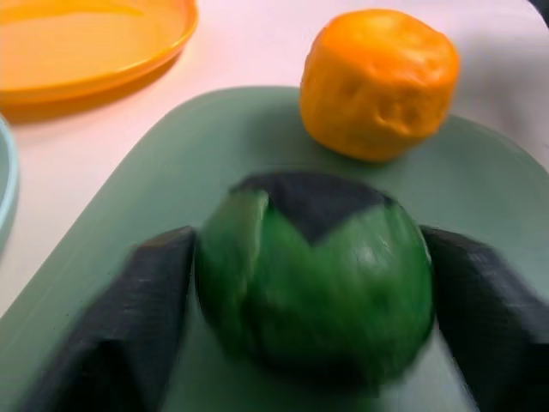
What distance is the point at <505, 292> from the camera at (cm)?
6.4cm.
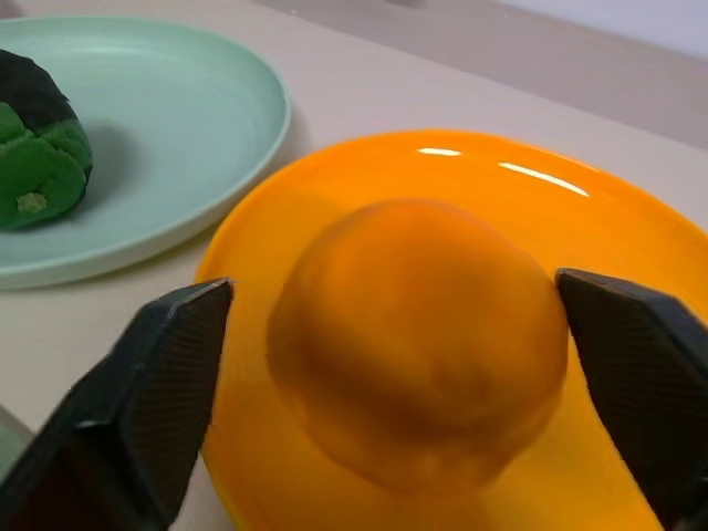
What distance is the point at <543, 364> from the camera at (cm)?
8.6cm.
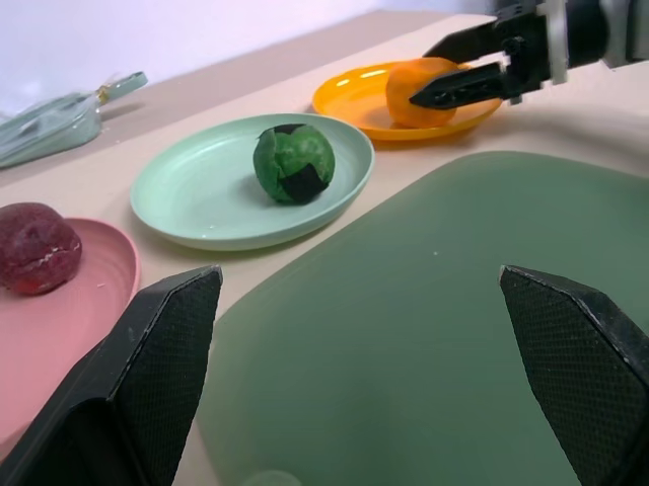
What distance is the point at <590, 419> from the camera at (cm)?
6.8cm.
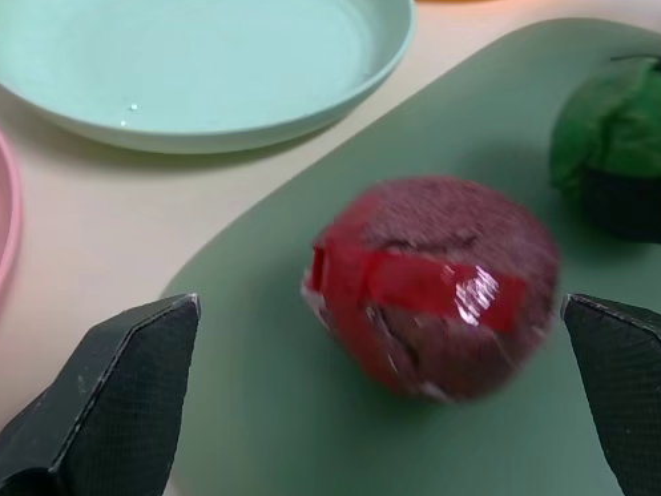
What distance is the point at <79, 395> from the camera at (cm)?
6.3cm.
